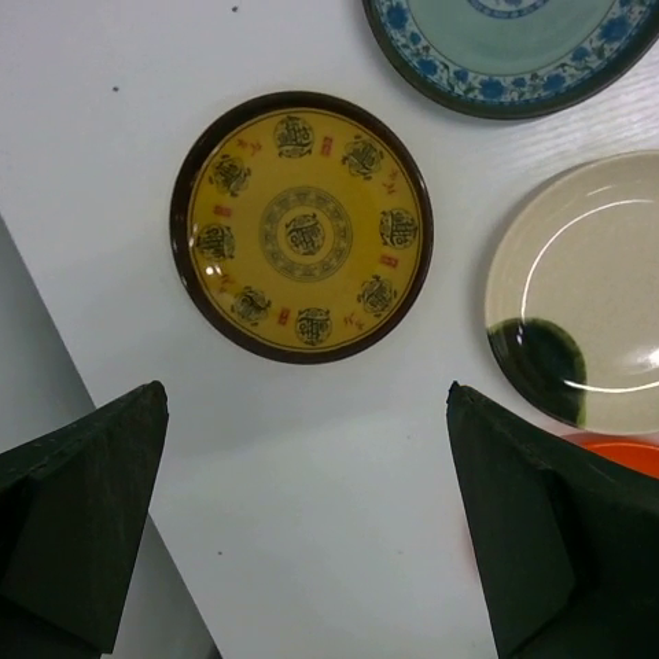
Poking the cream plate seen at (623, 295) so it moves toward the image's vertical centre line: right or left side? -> right
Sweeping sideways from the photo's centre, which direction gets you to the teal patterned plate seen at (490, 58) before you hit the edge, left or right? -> right
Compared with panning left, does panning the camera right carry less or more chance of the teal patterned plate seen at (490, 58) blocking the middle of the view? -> more
